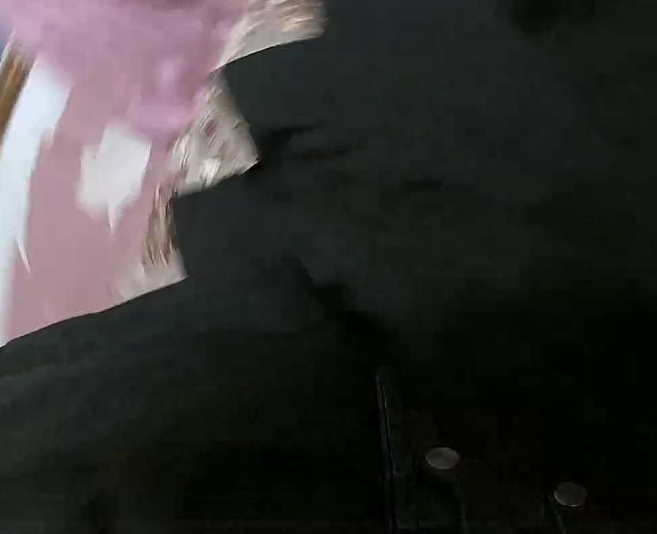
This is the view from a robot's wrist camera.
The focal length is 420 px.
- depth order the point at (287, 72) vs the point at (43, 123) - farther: the point at (43, 123)
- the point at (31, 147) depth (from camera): 84 centimeters
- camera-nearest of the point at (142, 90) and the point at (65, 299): the point at (142, 90)
